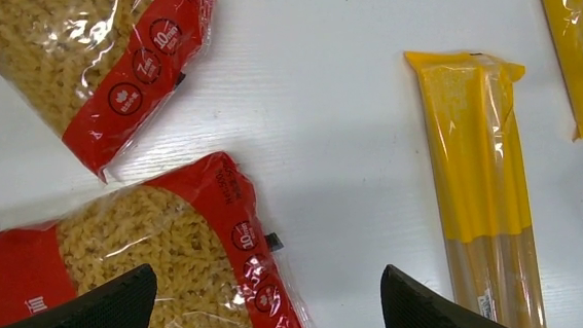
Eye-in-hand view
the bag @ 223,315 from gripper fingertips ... 6.6 inches
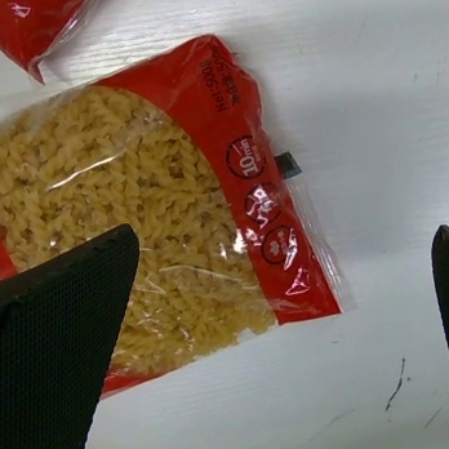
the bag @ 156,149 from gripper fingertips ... 4.7 inches
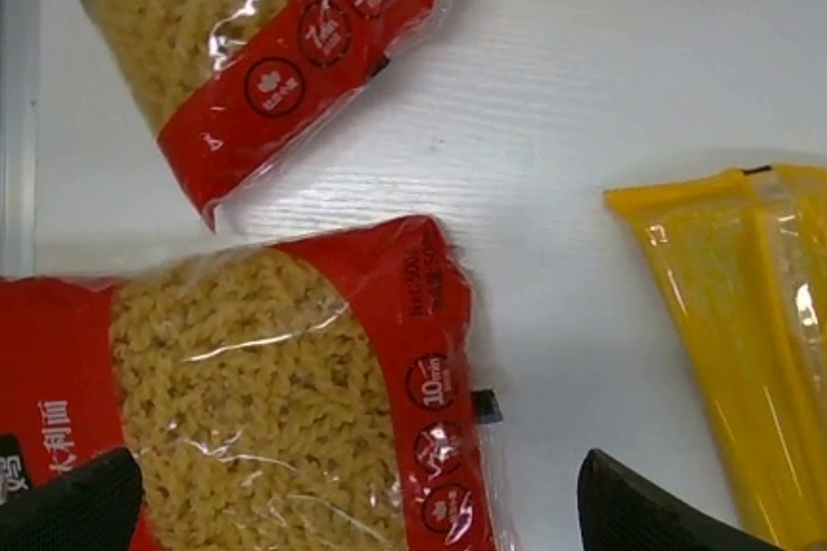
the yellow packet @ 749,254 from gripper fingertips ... 7.5 inches
